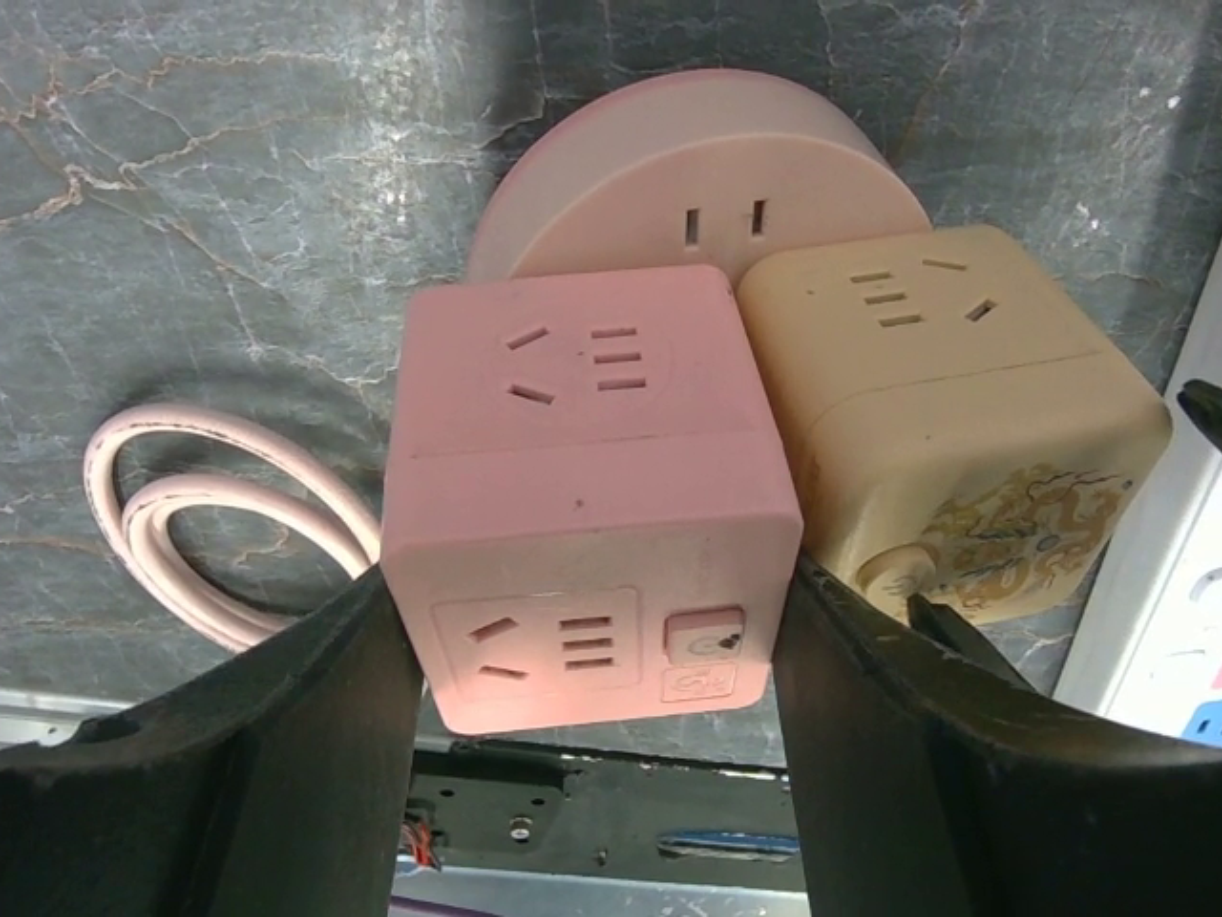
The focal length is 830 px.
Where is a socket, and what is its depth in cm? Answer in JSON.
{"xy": [713, 167], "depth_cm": 14.5}
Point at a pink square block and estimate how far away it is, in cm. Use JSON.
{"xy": [594, 511], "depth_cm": 11.3}
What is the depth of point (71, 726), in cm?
33.3
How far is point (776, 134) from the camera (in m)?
0.144
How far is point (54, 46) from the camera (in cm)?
16.4
